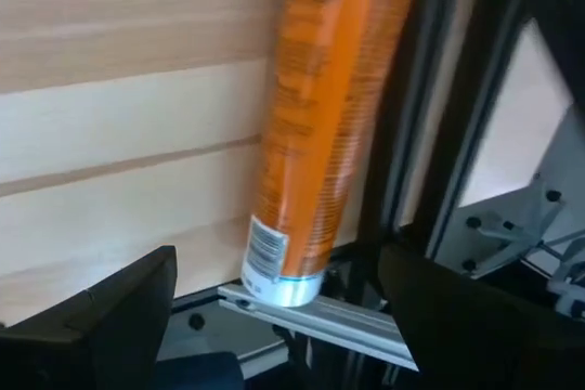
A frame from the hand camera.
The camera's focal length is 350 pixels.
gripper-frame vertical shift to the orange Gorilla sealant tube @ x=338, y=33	6.6 cm up
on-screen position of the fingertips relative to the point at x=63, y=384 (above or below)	above
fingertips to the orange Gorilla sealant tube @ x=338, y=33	8.8 cm
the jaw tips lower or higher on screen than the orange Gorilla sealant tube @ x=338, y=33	lower
